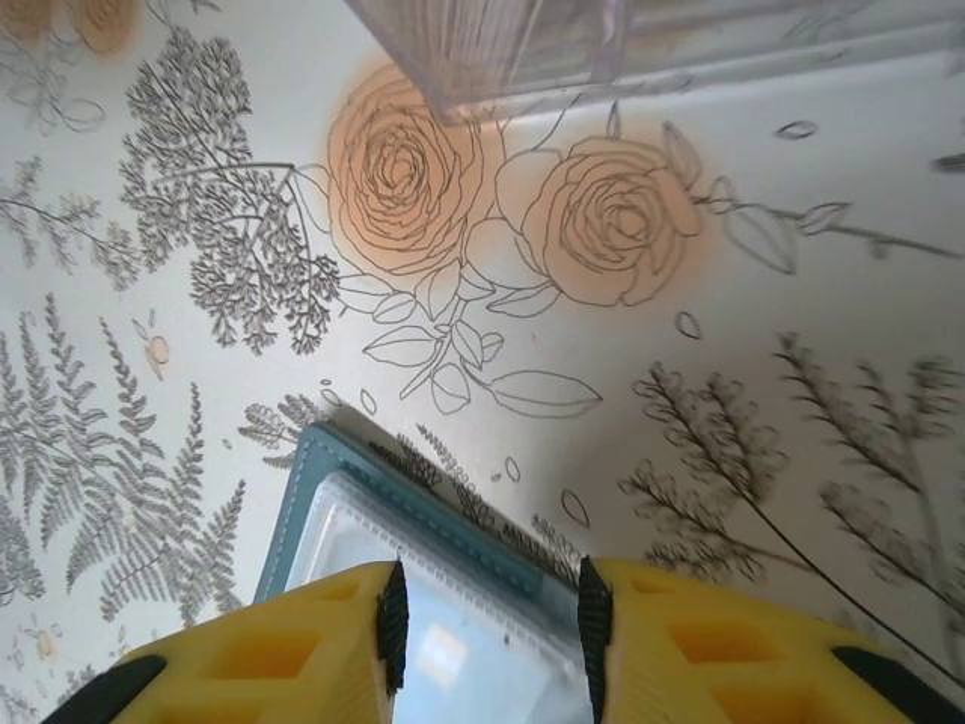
How far should the hand move laterally to line up with the wallet located at x=453, y=605? Use a full sentence. In the left-right direction, the wallet located at x=453, y=605 is displaced from the claw by 7 mm left.
Along the gripper's pointing direction, how far is the fingertip plane from the wallet located at x=453, y=605? Use a full sentence. Along where the gripper points, the separation between its tips and the wallet located at x=453, y=605 is 10 mm.
Along the gripper frame's vertical axis, how far is the wallet located at x=453, y=605 from where the gripper points? Use a full sentence. In the gripper frame, the vertical correction needed to align with the wallet located at x=453, y=605 is 15 mm down.
